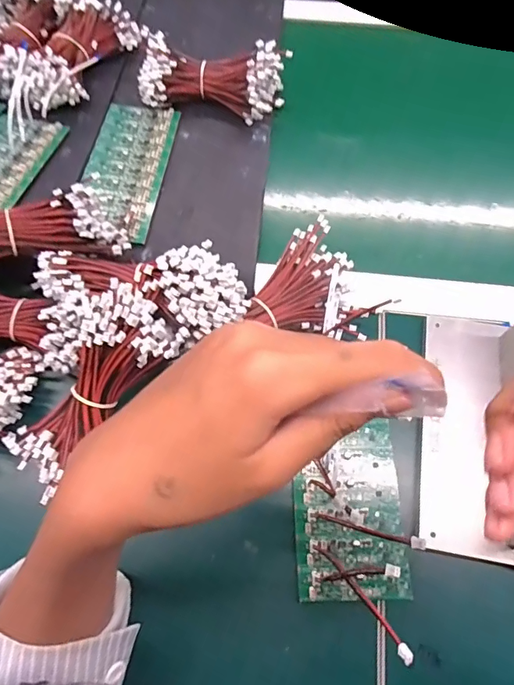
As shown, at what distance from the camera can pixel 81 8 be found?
531 mm

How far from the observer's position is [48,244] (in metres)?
0.388

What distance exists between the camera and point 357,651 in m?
0.319

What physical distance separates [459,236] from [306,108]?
58.4 centimetres

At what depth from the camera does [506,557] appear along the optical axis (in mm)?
335

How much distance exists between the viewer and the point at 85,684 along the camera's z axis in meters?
0.239

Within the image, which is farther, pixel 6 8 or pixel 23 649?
pixel 6 8

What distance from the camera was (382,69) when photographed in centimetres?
85.8

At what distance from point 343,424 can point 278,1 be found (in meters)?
0.666

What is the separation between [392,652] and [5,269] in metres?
0.451

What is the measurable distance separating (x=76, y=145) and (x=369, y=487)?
1.518 feet

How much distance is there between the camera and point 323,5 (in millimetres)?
734

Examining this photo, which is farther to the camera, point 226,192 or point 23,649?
point 226,192

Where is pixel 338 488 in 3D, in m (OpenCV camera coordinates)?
(0.066, 0.117, 0.357)

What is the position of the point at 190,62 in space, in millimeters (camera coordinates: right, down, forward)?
(-75, -320, 506)

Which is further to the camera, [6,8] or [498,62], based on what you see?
[498,62]

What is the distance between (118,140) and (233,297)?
0.892 feet

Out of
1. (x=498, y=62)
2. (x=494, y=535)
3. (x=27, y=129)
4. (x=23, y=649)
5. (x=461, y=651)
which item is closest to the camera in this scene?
(x=494, y=535)

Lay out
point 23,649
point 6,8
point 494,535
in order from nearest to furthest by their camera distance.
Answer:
point 494,535 → point 23,649 → point 6,8

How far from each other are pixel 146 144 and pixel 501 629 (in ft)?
1.788

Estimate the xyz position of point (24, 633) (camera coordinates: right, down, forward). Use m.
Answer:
(-0.115, 0.144, 0.219)

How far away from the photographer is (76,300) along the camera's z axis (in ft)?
1.136

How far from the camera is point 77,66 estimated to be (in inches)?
19.75
